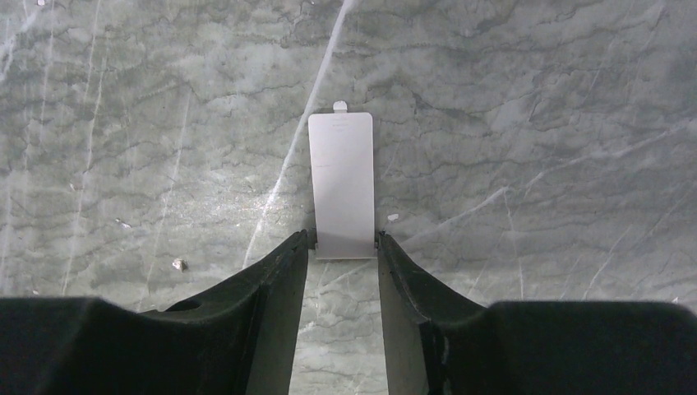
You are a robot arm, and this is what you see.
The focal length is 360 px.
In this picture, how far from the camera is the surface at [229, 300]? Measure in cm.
7.8 centimetres
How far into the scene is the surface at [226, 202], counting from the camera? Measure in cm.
14.8 centimetres
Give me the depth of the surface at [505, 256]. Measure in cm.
15.3 centimetres
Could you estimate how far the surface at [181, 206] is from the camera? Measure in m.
0.150 metres
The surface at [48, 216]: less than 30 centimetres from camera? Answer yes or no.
Yes
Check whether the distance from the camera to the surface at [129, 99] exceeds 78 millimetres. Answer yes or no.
Yes
